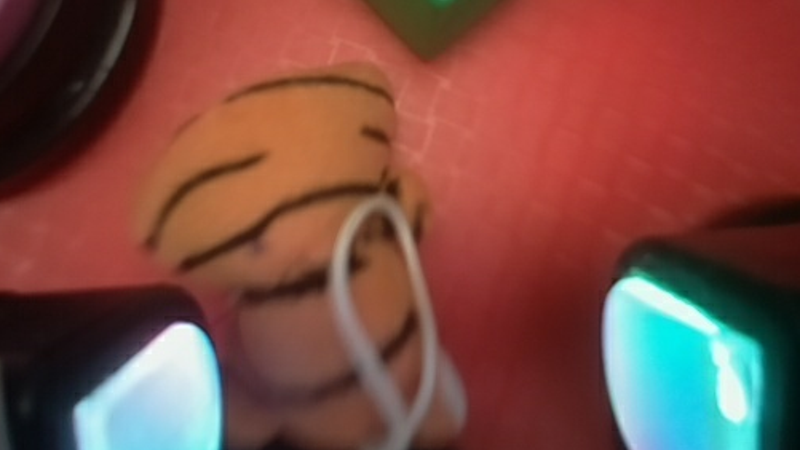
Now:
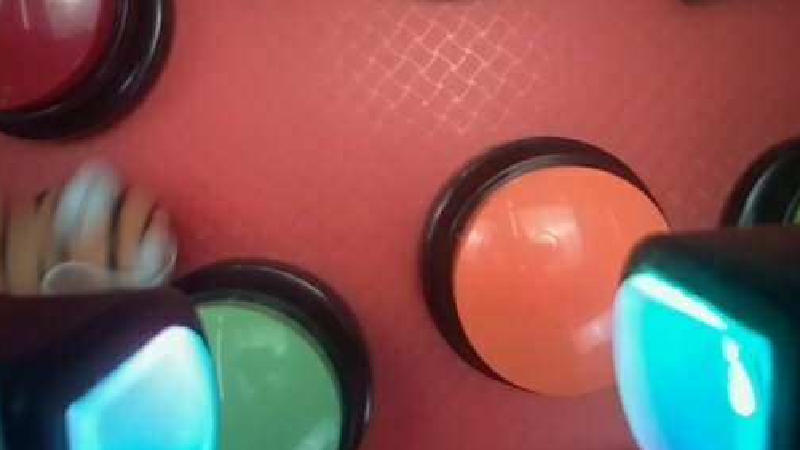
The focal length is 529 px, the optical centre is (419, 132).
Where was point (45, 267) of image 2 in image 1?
out of view
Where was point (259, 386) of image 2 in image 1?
out of view
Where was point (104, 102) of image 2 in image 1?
moved
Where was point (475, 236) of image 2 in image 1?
out of view
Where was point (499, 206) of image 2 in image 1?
out of view
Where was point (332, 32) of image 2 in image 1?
out of view
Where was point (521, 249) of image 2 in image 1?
out of view
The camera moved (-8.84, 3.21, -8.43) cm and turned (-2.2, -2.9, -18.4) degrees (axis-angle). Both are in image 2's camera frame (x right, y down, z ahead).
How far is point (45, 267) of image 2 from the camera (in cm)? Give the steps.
Same point in image 1: out of view, so can't triangulate
Depth ≈ 17.3 cm
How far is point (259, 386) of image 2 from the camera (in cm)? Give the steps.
Same point in image 1: out of view, so can't triangulate
Depth ≈ 15.1 cm
